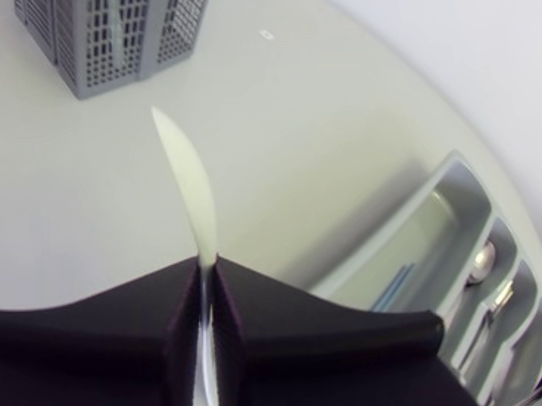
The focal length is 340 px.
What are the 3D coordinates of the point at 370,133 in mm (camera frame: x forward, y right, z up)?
(393, 124, 83)

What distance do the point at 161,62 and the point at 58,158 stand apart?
5.58 inches

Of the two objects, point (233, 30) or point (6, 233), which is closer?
point (6, 233)

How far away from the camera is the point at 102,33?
0.703 ft

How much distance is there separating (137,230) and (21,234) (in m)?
0.088

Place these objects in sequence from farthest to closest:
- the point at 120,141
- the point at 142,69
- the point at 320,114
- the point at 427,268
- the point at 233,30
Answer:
the point at 233,30, the point at 320,114, the point at 427,268, the point at 142,69, the point at 120,141

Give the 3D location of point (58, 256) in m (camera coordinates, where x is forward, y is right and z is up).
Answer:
(0.194, -0.143, -0.040)

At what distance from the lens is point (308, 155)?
33.2cm

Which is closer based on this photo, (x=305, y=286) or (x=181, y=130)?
(x=305, y=286)

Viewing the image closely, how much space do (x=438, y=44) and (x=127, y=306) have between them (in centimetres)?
65.3

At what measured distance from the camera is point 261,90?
354mm

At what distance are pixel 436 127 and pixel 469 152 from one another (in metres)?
0.080

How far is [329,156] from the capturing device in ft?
1.126

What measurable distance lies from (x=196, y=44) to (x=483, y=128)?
1.798 feet

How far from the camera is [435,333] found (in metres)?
0.050

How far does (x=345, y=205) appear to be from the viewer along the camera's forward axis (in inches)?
12.55

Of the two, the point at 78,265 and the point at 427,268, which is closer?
the point at 78,265

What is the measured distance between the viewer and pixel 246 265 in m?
0.250

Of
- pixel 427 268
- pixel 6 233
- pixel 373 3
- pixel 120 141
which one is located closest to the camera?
pixel 6 233

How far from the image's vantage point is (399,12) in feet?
1.736

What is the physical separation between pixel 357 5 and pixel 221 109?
452 mm

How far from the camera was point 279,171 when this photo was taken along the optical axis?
307mm

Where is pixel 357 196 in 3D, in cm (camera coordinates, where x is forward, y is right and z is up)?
(33.1, 8.7, 0.6)
